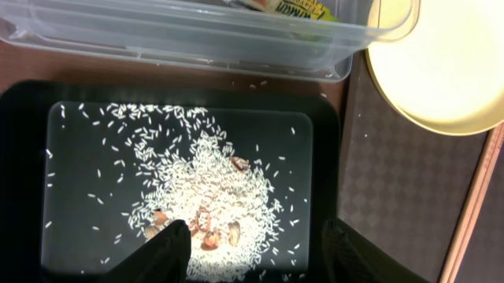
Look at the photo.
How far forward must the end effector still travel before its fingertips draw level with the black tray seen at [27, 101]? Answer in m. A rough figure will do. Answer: 0.13
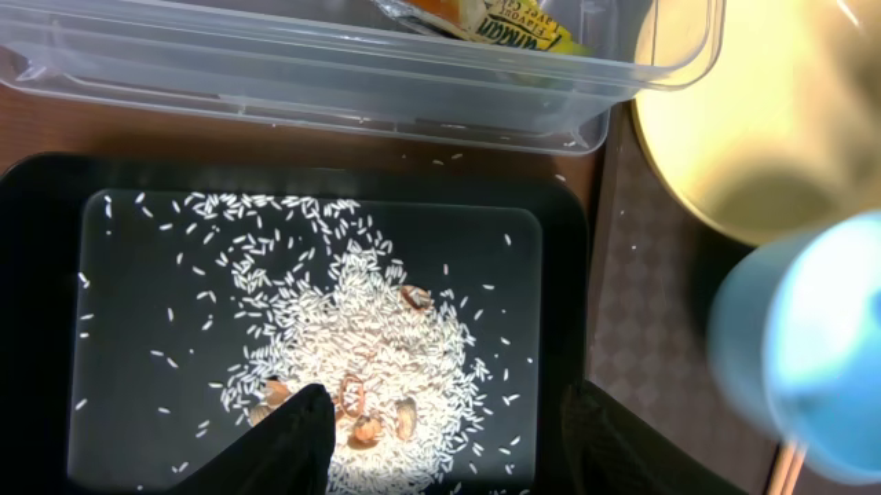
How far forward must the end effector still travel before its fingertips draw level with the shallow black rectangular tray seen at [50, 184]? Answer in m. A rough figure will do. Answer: 0.13
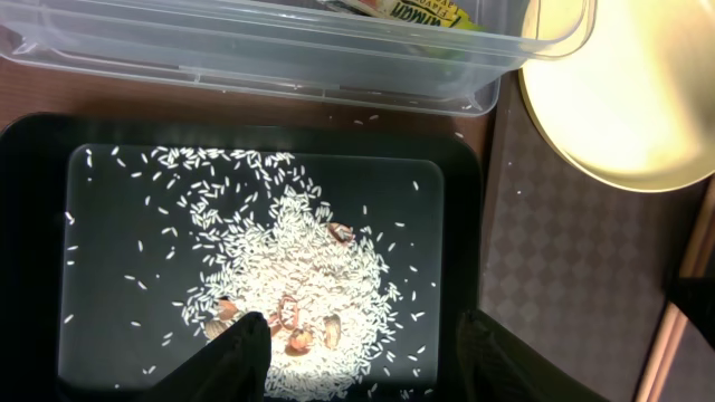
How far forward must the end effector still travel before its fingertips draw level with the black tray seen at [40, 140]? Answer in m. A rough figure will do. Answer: 0.13
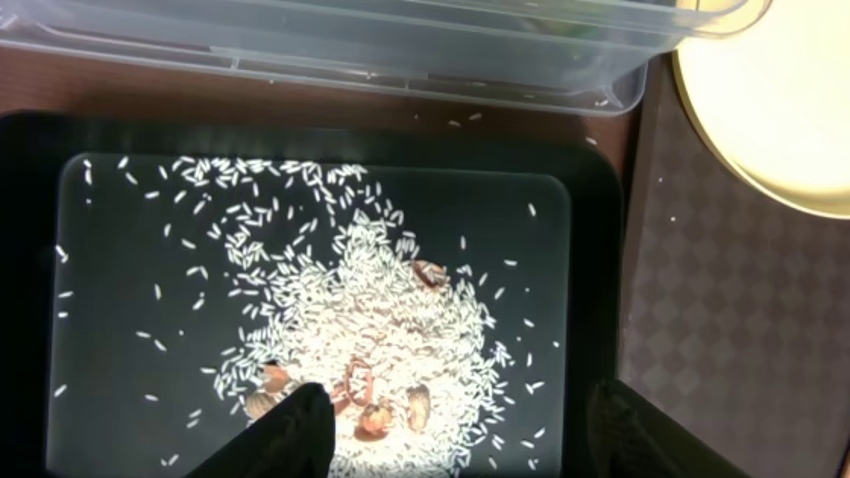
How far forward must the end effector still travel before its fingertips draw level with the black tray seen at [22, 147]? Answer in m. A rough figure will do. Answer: 0.13
